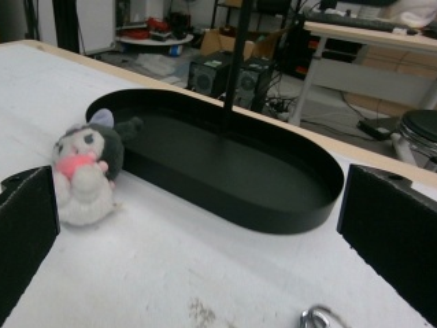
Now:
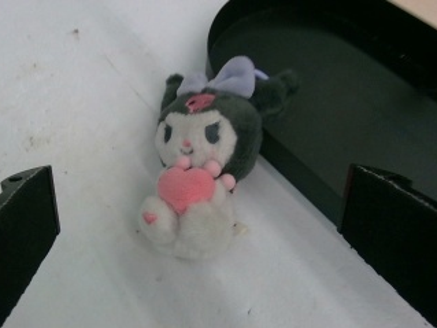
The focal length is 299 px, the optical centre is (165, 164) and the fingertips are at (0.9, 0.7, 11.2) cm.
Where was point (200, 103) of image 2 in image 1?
[80, 130]
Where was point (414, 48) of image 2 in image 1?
[210, 117]
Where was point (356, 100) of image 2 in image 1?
[185, 141]
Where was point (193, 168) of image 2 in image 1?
[78, 156]
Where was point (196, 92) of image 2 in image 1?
[78, 130]
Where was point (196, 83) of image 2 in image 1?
[77, 126]
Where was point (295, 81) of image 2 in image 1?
[139, 122]
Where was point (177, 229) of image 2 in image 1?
[70, 188]
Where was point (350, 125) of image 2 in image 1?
[183, 151]
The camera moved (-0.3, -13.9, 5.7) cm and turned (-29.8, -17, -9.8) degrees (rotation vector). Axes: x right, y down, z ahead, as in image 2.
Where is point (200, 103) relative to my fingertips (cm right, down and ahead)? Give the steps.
Same point in image 1: (80, 130)
Lens distortion: small
Without the rotation = (80, 130) rotated by (29.8, 17, 9.8) degrees = (187, -60)
Disparity in y = -60 - 103 = -163 px
Pixels from centre = -60 - 164 = -224 px
Depth = (focal length * move down - pixels from centre * move ahead) / disparity = (299 * (-13.9) - (-224) * 5.7) / (-163) = (-4156.1 - (-1276.8)) / (-163) = -2879.3 / (-163) = 17.7 cm
Right of the camera = (x - centre x) * depth / focal length = (200 - 165) * 17.7 / 299 = 2.1 cm
Down from the camera = (y - centre y) * depth / focal length = (103 - 164) * 17.7 / 299 = -3.6 cm
Offset = (right, down, depth) - fingertips = (2.1, -3.6, 17.7) - (0.9, 0.7, 11.2) = (1.2, -4.3, 6.5) cm
Is that point where the fingertips would close? no
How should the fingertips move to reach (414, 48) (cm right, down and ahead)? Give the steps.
Same point in image 1: (210, 117)
Lens distortion: small
Without the rotation = (210, 117) rotated by (29.8, 17, 9.8) degrees = (365, -72)
Disparity in y = -72 - 48 = -120 px
Pixels from centre = -72 - 164 = -236 px
Depth = (focal length * move down - pixels from centre * move ahead) / disparity = (299 * (-13.9) - (-236) * 5.7) / (-120) = (-4156.1 - (-1345.2)) / (-120) = -2810.9 / (-120) = 23.4 cm
Right of the camera: about 19.7 cm
Down from the camera: about -9.1 cm
Offset = (right, down, depth) - fingertips = (19.7, -9.1, 23.4) - (0.9, 0.7, 11.2) = (18.8, -9.8, 12.2) cm
Is that point where the fingertips would close? no
